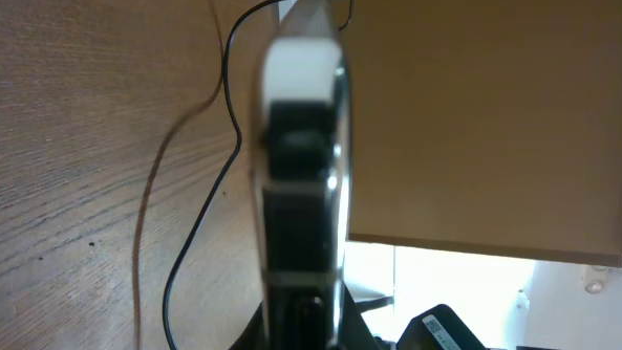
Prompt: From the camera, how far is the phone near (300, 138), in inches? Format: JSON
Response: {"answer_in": 2.0}

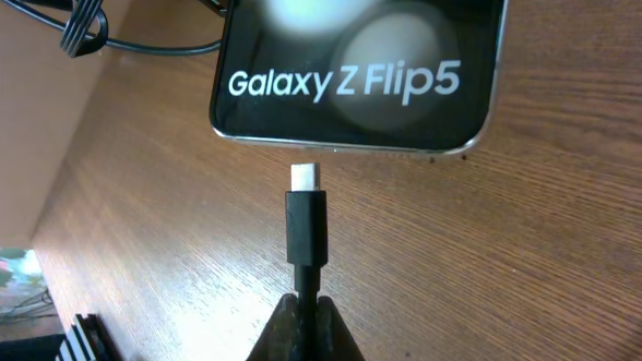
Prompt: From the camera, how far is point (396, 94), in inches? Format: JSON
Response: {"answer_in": 2.9}

